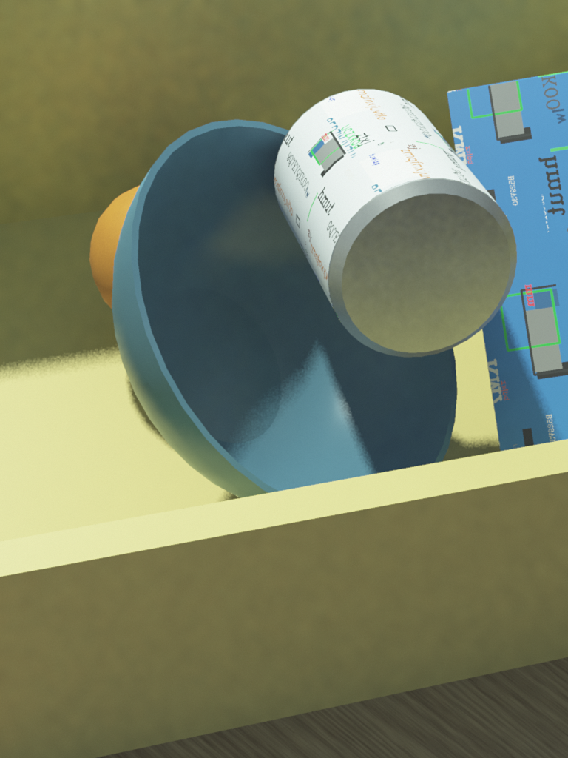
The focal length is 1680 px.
Question: Measure the straight-line distance from the can at x=393, y=223 to the bowl at x=257, y=332.
Answer: 14 cm

Question: Is the can at x=393, y=223 at less than 30 cm from the camera? (Y/N)
Answer: N

Question: In this picture, how far from the camera is the bowl at x=257, y=332?
Answer: 74 cm

Question: How far apart are the spot at x=339, y=38 and the spot at x=499, y=129 in real space, point to point?
Answer: 10 cm

Question: Okay, the spot at x=339, y=38 versus the spot at x=180, y=427: which one's closer to the camera?
Answer: the spot at x=180, y=427

Question: What distance separates the spot at x=180, y=427 from the spot at x=393, y=7?
Answer: 27 cm

Question: Give me the range from the camera to the spot at x=393, y=7.
Answer: 80 cm

